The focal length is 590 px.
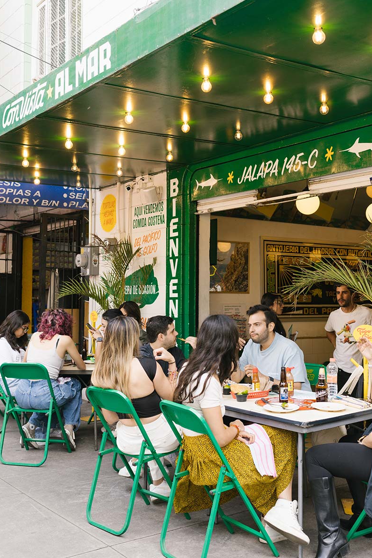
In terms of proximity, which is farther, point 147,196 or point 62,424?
point 147,196

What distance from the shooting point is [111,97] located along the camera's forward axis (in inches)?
196

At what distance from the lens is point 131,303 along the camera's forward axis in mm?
7142

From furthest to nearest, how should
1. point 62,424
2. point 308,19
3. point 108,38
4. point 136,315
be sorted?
point 136,315 > point 62,424 > point 108,38 > point 308,19

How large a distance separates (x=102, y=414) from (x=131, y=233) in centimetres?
456

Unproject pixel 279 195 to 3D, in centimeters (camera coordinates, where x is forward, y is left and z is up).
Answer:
(634, -101, 89)

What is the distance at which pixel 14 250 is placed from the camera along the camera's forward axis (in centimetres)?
1211

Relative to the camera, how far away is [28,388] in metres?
5.62

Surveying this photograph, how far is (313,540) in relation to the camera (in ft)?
11.9

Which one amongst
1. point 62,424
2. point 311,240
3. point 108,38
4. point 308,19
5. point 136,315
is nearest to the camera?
point 308,19

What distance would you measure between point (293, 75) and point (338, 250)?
5.38 meters

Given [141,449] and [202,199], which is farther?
[202,199]

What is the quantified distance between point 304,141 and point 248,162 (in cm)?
82

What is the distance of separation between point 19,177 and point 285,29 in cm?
561

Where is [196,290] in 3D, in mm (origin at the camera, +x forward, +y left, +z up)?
(7435, -128, -145)

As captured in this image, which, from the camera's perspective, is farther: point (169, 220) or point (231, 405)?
point (169, 220)

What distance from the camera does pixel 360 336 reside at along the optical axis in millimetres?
3923

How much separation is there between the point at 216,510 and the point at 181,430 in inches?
39.4

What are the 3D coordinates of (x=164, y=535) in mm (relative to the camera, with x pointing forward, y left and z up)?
(3431, 127, -1481)

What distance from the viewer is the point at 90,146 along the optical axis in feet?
21.7

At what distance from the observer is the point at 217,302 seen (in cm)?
831

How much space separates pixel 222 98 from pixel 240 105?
0.24 metres

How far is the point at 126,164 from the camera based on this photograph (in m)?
7.54
